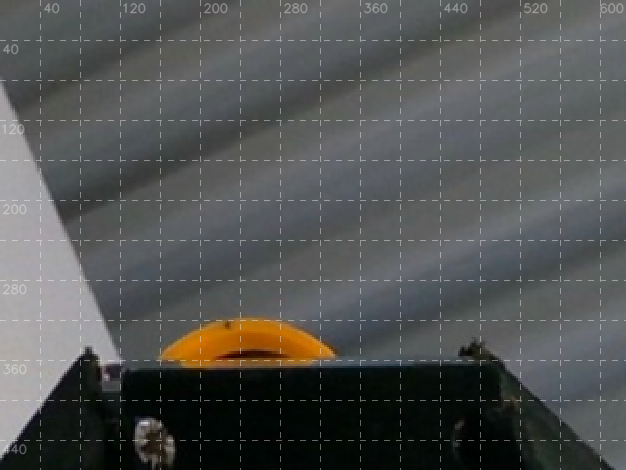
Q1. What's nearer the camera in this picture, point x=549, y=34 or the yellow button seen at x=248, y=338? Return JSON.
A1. {"result": "yellow button seen at x=248, y=338"}

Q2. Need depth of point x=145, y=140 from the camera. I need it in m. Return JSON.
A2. {"result_m": 0.970}

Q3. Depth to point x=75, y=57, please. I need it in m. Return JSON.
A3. {"result_m": 0.969}

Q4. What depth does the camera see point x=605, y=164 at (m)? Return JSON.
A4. {"result_m": 0.946}

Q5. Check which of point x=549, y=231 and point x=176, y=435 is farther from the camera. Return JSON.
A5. {"result": "point x=549, y=231"}

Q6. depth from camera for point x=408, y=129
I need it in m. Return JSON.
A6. {"result_m": 0.953}

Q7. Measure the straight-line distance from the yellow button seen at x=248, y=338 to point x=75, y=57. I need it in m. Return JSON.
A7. {"result_m": 0.908}

